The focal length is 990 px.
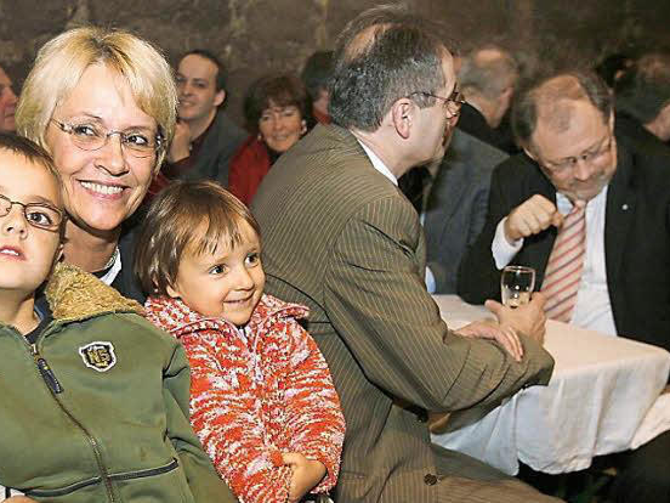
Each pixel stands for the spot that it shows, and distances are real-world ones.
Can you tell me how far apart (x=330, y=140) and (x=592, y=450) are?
1.23 m

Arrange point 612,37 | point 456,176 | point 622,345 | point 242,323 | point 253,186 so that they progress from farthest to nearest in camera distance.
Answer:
point 612,37 → point 253,186 → point 456,176 → point 622,345 → point 242,323

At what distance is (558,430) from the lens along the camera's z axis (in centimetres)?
285

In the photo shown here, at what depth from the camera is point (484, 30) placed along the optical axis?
26.1 ft

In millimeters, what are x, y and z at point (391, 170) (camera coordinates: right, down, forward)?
(154, -221, 2724)

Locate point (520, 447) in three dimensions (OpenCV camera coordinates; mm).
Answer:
(536, 568, 2896)

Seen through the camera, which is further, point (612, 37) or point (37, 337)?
point (612, 37)

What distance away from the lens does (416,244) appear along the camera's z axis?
2415 mm

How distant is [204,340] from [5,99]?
13.2ft

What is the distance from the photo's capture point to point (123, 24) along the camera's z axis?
6338 mm

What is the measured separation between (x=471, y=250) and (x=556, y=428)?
3.12ft

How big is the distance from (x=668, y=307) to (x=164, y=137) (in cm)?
208

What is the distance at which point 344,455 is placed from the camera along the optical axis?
242 centimetres

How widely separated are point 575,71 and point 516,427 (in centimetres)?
145

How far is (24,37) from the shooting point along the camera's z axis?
6102mm

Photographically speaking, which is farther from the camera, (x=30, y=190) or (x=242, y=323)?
(x=242, y=323)

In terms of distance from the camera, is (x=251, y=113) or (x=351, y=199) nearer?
(x=351, y=199)

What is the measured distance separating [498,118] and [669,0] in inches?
148

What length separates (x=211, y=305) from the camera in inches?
83.0

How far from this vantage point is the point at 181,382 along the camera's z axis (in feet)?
6.33

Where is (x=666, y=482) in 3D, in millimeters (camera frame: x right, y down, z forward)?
(1046, 729, 3163)

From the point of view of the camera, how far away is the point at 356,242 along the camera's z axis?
7.51 feet

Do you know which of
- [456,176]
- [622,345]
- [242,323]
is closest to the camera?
[242,323]
